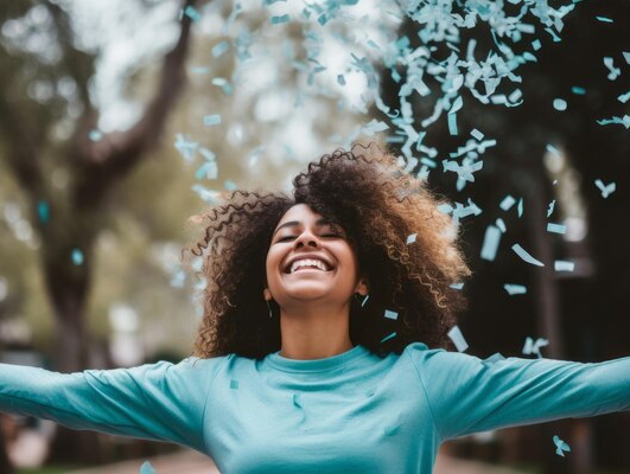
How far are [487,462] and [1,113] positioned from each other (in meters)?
13.5

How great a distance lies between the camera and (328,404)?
8.04 feet

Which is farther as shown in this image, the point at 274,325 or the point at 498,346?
the point at 498,346

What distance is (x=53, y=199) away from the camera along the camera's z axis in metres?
15.4

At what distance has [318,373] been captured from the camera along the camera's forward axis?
101 inches

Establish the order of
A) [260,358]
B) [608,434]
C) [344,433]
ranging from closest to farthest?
1. [344,433]
2. [260,358]
3. [608,434]

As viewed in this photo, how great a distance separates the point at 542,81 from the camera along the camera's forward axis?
456 inches

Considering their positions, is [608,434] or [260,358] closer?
[260,358]

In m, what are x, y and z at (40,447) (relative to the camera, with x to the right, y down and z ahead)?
(-7.63, 5.86, 28.81)

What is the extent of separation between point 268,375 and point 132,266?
30.1 m

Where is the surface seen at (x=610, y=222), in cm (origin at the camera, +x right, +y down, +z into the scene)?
(481, -24, 1687)

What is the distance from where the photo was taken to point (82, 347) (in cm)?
1928

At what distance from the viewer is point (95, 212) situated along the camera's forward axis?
16.9 metres

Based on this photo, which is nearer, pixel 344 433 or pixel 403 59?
pixel 344 433

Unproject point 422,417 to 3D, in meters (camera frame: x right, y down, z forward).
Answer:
(0.25, 0.42, 2.41)

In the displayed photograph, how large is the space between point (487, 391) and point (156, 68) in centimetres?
1985

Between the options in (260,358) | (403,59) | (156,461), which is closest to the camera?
(260,358)

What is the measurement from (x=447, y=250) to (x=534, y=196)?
11127mm

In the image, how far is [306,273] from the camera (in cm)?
269

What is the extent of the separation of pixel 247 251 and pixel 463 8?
1077mm

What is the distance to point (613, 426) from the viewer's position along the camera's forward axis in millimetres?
18655

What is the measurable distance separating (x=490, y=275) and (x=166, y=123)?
7064mm

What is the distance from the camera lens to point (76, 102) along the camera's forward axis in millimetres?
14369
